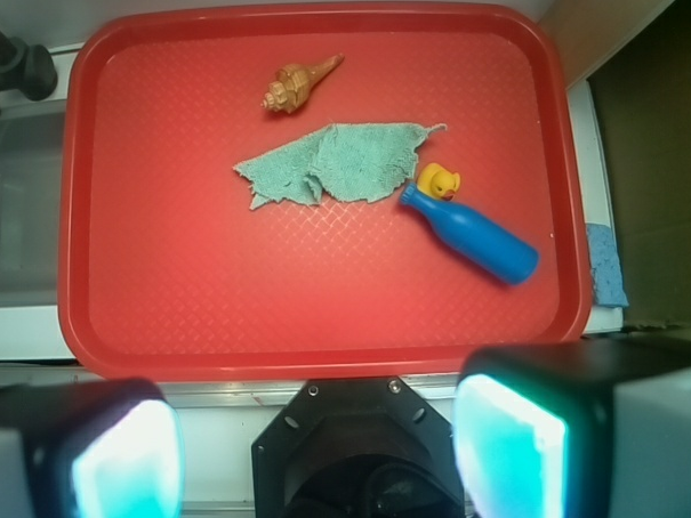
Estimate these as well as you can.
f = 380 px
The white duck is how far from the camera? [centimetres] not in the image
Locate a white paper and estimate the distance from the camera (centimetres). not visible
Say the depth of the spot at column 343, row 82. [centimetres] 32.1
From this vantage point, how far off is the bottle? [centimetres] 28.4
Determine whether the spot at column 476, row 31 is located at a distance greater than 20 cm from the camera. yep
